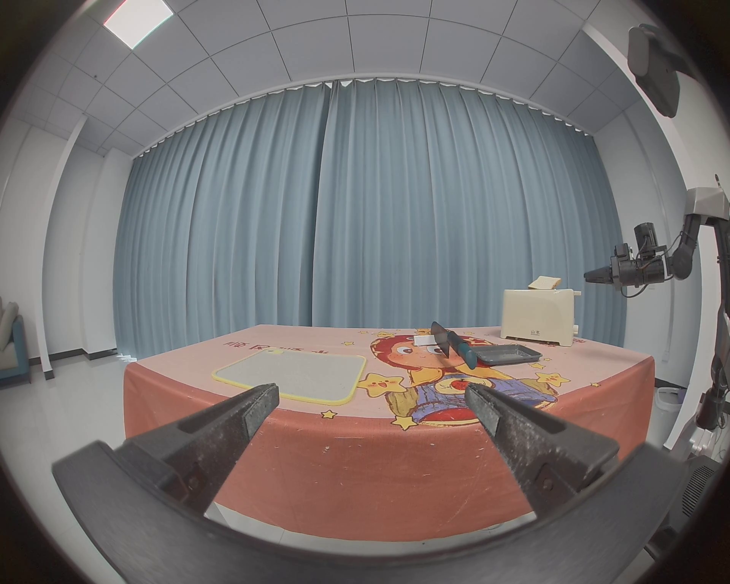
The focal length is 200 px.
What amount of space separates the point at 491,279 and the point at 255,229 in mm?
1722

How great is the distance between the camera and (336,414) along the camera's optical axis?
21.8 cm

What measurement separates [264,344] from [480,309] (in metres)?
1.326

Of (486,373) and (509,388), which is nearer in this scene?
(509,388)

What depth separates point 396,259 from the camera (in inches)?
50.05

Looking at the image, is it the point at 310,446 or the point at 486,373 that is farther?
the point at 486,373

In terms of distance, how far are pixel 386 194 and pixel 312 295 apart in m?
0.850

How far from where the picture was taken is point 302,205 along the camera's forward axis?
1278 millimetres

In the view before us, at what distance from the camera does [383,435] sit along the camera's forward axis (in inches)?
7.35

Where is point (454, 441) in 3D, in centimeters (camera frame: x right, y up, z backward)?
(10.2, -17.0, -17.9)

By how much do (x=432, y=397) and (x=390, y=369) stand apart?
4.77 inches

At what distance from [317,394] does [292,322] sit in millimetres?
1107

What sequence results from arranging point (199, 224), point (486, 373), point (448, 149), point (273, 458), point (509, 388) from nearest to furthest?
point (273, 458) < point (509, 388) < point (486, 373) < point (448, 149) < point (199, 224)

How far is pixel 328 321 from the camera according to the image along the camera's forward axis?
4.215 ft

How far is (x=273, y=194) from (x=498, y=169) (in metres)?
1.744

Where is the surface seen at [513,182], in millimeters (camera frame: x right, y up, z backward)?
(1176, 858, -1214)

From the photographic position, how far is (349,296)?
4.177ft

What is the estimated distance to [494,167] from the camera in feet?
4.005

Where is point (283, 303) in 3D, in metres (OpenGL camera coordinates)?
(-0.553, -0.090, -1.290)

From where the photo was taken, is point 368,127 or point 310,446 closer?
point 310,446

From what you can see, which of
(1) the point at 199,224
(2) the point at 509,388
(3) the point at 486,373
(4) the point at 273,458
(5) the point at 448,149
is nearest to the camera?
(4) the point at 273,458

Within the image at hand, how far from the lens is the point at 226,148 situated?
1363mm

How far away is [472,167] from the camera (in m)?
1.239
